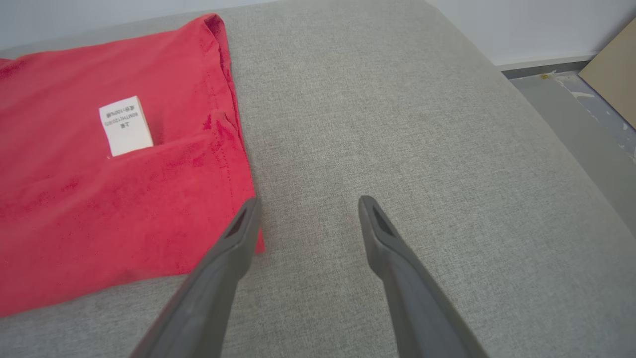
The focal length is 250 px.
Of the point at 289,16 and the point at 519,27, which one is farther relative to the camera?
the point at 519,27

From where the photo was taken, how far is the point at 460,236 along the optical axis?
0.152 m

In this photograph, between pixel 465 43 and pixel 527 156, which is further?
pixel 465 43

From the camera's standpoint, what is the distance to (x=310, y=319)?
0.128 meters

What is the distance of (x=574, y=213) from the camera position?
167 mm

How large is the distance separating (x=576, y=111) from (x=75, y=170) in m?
1.086

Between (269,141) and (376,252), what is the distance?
119 millimetres

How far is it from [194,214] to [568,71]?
43.44 inches

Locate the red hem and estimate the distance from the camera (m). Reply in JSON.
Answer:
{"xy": [238, 163], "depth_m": 0.162}

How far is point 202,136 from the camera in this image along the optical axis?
16.8 centimetres

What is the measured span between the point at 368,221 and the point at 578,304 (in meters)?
0.158

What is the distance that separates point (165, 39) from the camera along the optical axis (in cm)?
22.4

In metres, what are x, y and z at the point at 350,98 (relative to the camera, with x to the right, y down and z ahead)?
(0.026, -0.080, 0.198)

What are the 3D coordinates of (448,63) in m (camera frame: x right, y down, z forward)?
(0.128, -0.130, 0.235)

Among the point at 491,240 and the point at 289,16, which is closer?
the point at 491,240

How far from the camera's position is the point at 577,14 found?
547mm

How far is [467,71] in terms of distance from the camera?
0.232m

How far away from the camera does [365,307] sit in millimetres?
132
